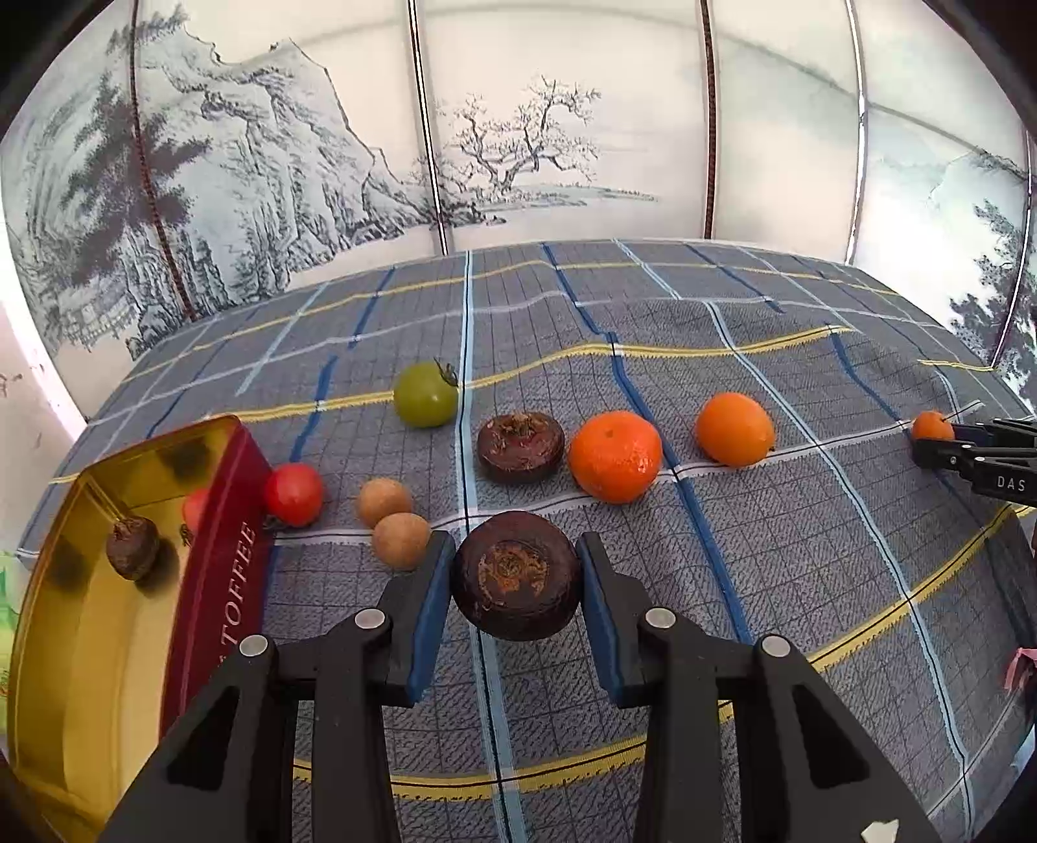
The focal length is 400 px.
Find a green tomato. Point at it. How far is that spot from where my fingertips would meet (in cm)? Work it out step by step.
Where the fingertips would meet: pixel (515, 544), depth ≈ 13.1 cm
Green tomato: pixel (425, 404), depth ≈ 21.1 cm
Ahead = object depth - fingertip depth = 21.1 - 13.1 = 8.0 cm
Right of the fingertips ≈ -4.9 cm
Down from the fingertips ≈ -5.4 cm
Straight-line distance = √(ahead² + right² + down²) = √(8.0² + (-4.9)² + (-5.4)²) = 10.8 cm
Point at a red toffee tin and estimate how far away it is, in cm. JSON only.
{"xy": [224, 584], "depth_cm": 12.0}
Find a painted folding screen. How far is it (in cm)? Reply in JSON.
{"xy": [487, 143], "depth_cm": 50.8}
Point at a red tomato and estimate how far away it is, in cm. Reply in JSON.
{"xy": [293, 495], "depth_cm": 16.6}
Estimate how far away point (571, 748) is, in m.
0.101
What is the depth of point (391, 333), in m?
0.329
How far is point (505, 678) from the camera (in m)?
0.123
